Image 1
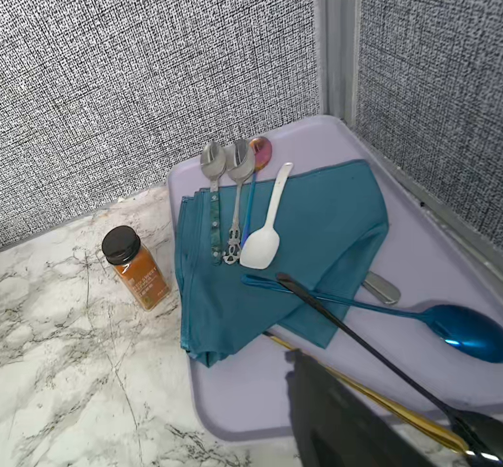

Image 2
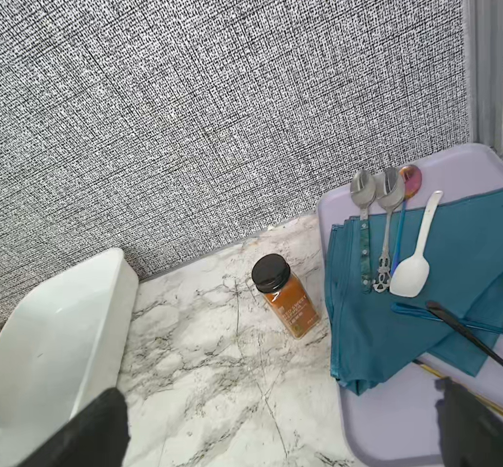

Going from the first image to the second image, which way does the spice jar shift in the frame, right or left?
Right.
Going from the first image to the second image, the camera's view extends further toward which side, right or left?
Left.
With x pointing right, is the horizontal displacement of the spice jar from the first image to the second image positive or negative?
Positive.
